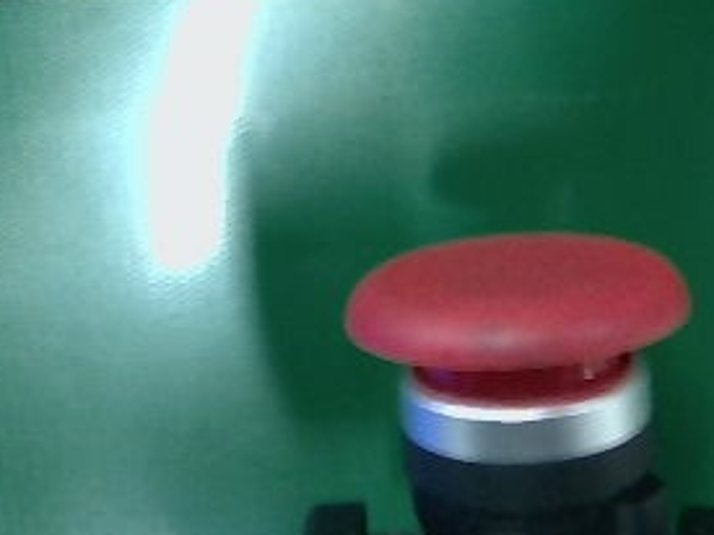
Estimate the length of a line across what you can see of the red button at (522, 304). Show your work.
Actual size: about 4.0 cm
Endpoints: (349, 300), (689, 308)
Apparent size = sqrt((689 - 349)^2 + (308 - 300)^2) = 340 px
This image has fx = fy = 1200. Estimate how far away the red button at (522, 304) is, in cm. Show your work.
Distance from the camera = focal length * actual size / apparent size = 1200 * 4.0 / 340 = 14.1 cm
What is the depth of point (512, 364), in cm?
13.0
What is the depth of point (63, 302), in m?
0.18
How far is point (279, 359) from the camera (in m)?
0.18
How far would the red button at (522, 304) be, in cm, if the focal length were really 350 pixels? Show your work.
Distance from the camera = focal length * actual size / apparent size = 350 * 4.0 / 340 = 4.1 cm
